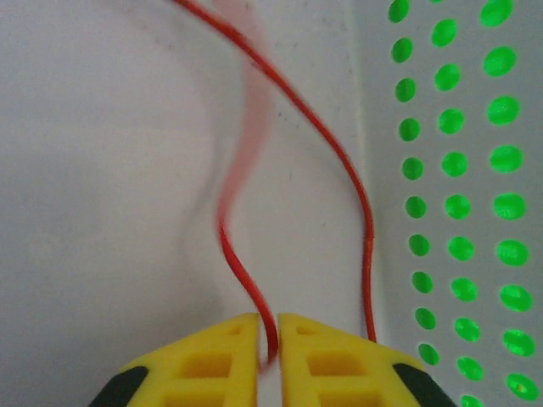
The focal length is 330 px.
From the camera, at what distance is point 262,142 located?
107 mm

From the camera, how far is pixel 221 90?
9.9 cm

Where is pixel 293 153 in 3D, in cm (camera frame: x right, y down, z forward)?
(0.9, -1.8, 11.4)

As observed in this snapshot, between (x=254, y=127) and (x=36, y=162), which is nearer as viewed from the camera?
(x=36, y=162)

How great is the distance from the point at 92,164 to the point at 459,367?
13.8 cm

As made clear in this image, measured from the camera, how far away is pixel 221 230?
9.9cm

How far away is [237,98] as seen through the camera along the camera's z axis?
102 millimetres

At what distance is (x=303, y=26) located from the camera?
117 mm

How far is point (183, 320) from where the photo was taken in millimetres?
93

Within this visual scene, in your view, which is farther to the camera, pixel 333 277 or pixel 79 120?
pixel 333 277

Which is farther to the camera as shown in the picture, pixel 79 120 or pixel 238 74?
pixel 238 74

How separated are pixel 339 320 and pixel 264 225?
2.01 inches

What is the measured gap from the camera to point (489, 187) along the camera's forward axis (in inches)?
4.10

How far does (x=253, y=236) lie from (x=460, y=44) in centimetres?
9.0

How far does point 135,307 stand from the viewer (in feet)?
0.280

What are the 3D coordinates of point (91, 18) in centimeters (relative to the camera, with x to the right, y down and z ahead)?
(-4.2, -4.5, 7.9)

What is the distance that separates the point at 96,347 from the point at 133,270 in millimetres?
20
